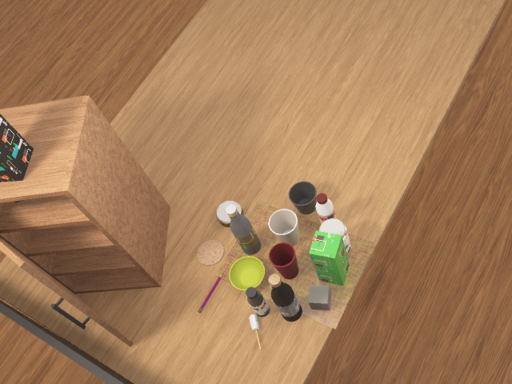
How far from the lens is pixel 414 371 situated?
235.4cm

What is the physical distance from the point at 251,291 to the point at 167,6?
2.897 metres

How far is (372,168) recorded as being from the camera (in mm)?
1858

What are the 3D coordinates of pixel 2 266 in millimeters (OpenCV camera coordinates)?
(-870, 254, 2018)

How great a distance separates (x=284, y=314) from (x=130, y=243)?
472 millimetres

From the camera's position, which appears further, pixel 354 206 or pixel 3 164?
pixel 354 206

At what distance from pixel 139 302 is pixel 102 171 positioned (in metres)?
0.487

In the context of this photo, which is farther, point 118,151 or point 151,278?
point 151,278

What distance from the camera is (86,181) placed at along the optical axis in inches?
56.63

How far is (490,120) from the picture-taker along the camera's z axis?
2.880 meters

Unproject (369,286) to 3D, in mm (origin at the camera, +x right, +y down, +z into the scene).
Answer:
(499, 417, 2587)

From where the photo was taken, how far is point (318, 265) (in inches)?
62.97

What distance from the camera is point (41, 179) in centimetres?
139.1

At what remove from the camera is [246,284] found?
1749mm

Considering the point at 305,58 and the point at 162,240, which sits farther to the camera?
the point at 305,58

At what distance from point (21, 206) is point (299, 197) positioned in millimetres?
812

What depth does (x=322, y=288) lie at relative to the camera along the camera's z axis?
5.348 ft

